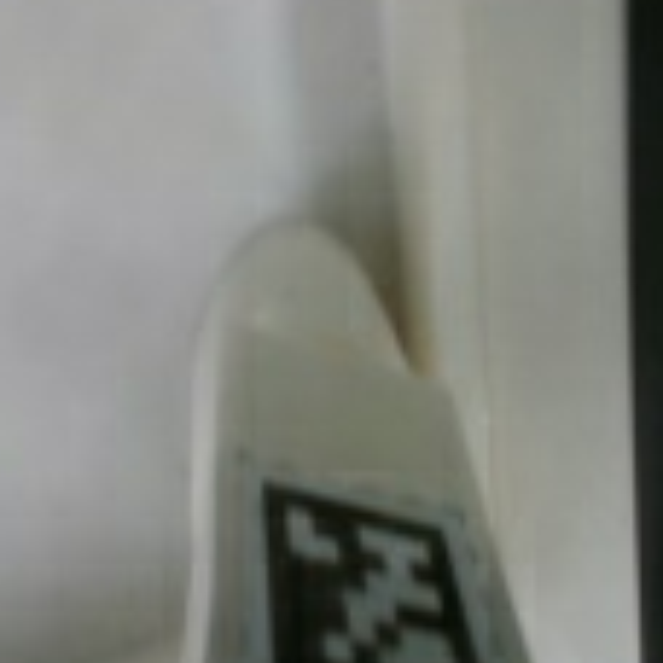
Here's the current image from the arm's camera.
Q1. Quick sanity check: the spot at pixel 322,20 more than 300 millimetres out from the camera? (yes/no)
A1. no

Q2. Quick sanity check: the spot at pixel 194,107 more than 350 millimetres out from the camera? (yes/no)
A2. no

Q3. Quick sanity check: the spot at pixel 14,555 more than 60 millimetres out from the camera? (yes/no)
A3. yes

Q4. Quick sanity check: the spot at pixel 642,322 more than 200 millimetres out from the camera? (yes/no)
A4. no

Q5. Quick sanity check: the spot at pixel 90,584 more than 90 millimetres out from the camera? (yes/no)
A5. yes

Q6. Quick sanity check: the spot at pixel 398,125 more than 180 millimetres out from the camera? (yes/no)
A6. no

